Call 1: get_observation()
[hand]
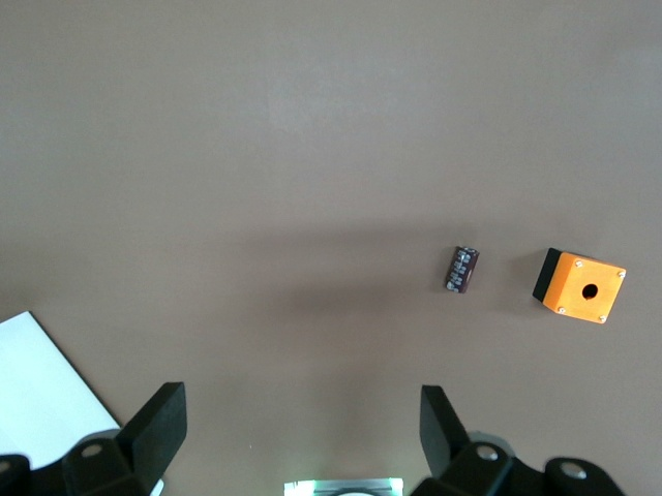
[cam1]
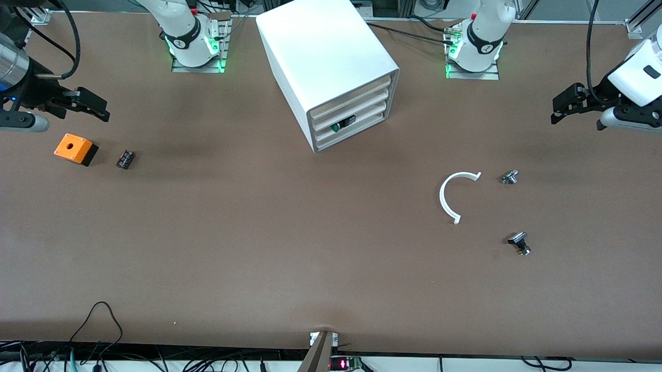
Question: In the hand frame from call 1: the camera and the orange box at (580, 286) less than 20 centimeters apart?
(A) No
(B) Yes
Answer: (A) No

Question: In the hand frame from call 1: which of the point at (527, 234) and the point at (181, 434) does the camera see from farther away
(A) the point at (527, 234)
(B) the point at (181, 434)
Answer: (A) the point at (527, 234)

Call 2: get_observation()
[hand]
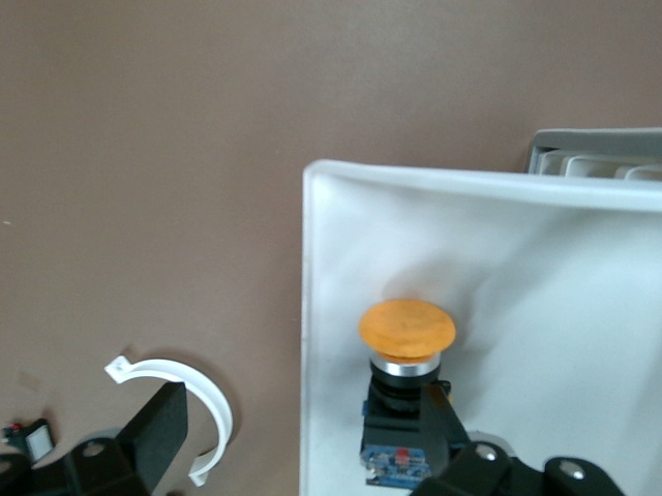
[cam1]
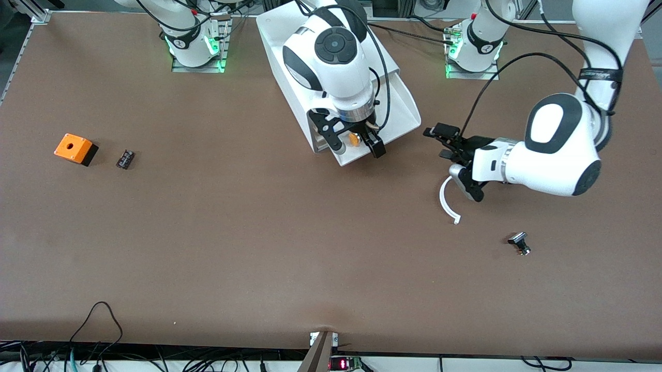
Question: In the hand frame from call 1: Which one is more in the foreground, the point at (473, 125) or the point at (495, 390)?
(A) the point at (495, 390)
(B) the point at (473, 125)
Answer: (B) the point at (473, 125)

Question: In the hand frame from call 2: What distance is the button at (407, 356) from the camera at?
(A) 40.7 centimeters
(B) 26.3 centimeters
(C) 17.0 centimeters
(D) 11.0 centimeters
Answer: (C) 17.0 centimeters

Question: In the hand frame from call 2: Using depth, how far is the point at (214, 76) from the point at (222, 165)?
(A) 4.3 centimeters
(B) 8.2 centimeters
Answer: (B) 8.2 centimeters

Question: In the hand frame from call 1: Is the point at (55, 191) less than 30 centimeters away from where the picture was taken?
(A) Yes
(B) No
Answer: (B) No

